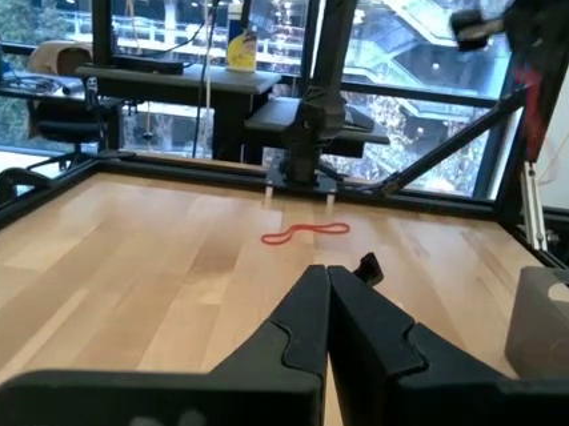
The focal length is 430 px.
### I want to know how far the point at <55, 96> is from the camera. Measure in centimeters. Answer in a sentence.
Its depth is about 190.1 cm.

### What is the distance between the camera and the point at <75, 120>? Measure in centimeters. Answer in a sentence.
I'd estimate 233.6 cm.

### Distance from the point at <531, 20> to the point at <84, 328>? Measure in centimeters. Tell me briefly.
About 53.3 cm.

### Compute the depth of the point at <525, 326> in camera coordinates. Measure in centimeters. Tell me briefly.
Estimated at 37.0 cm.

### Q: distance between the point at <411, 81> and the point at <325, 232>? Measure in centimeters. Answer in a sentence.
I get 251.2 cm.

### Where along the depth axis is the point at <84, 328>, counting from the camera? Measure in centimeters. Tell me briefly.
Roughly 36.6 cm from the viewpoint.

